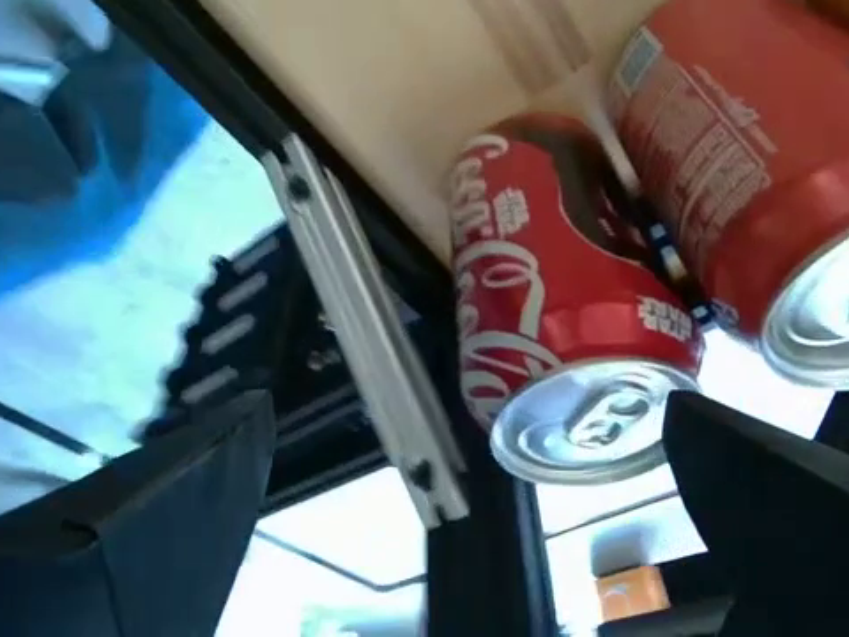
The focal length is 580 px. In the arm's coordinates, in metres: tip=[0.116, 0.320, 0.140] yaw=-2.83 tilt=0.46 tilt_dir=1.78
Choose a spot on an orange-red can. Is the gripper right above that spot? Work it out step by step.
Orange-red can: at (764, 177)
Where the gripper would land: (486, 77)
Error right in the picture: about 0.062 m
Error up in the picture: about 0.020 m (measured parallel to the ground, though from here the point appears below the landing spot)
Picture right, in the arm's axes = (cos(yaw), sin(yaw)) = (cos(-2.83), sin(-2.83)) = (-0.952, -0.307)
Picture up, in the arm's axes = (-sin(yaw), cos(yaw)) = (0.307, -0.952)
Move = error right * picture right + error up * picture up = 0.062 * (-0.952, -0.307) + 0.020 * (0.307, -0.952) = (-0.053, -0.038) m
New position = tip + move = (0.116, 0.320) + (-0.053, -0.038) = (0.063, 0.282) m
Length of the move = sqrt((-0.053)^2 + (-0.038)^2) = 0.065 m
Lined up (within 0.02 m)? 0.065 >= 0.02, so no
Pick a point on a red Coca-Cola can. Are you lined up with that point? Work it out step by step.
Red Coca-Cola can: at (543, 319)
Where the gripper would land: (486, 77)
Error right in the picture: about 0.017 m
Error up in the picture: about -0.022 m
Picture right, in the arm's axes = (cos(yaw), sin(yaw)) = (cos(-2.83), sin(-2.83)) = (-0.952, -0.307)
Picture up, in the arm's axes = (-sin(yaw), cos(yaw)) = (0.307, -0.952)
Move = error right * picture right + error up * picture up = 0.017 * (-0.952, -0.307) + (-0.022) * (0.307, -0.952) = (-0.023, 0.016) m
New position = tip + move = (0.116, 0.320) + (-0.023, 0.016) = (0.093, 0.336) m
Length of the move = sqrt((-0.023)^2 + 0.016^2) = 0.028 m
Lined up (within 0.02 m)? 0.028 >= 0.02, so no
